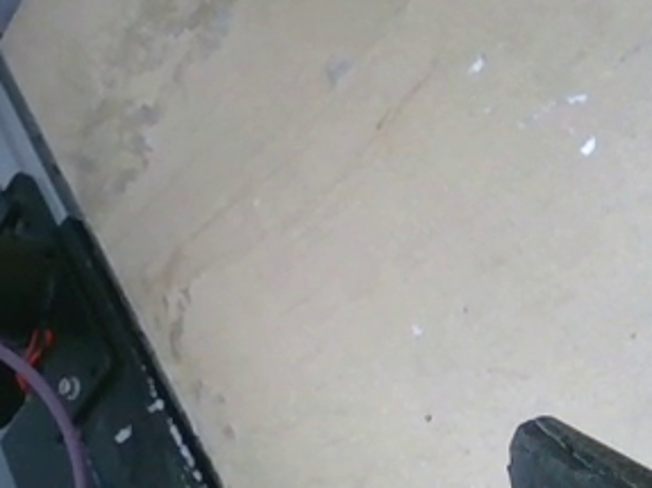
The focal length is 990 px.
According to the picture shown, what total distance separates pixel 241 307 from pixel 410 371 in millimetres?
114

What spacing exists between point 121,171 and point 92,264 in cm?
6.1

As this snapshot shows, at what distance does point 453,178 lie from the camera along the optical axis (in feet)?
1.420

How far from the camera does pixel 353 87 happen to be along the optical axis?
488mm

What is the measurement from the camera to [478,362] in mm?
400

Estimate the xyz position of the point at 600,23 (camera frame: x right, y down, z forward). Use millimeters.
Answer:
(106, -85, 406)

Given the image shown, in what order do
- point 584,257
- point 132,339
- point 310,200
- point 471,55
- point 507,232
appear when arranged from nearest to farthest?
point 584,257 → point 507,232 → point 471,55 → point 310,200 → point 132,339

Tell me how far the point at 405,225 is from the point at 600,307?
0.337ft

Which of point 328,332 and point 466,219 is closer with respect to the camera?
point 466,219

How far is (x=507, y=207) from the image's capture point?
1.349 ft

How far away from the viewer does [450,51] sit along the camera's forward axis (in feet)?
1.489

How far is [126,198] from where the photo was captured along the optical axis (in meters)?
0.595

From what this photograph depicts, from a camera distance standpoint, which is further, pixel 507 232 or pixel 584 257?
pixel 507 232

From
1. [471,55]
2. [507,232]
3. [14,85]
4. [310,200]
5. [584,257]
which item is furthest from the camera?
[14,85]

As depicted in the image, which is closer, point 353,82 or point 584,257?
point 584,257

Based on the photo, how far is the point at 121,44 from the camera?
0.644m

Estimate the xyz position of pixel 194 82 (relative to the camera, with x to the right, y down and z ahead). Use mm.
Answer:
(-78, -93, 578)

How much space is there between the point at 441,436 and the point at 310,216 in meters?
0.136

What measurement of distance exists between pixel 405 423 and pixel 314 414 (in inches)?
2.03

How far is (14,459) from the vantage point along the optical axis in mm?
592

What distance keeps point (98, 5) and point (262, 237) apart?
264mm

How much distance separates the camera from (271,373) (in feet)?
1.561

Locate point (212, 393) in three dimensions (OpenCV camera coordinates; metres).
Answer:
(-0.059, 0.077, 0.499)
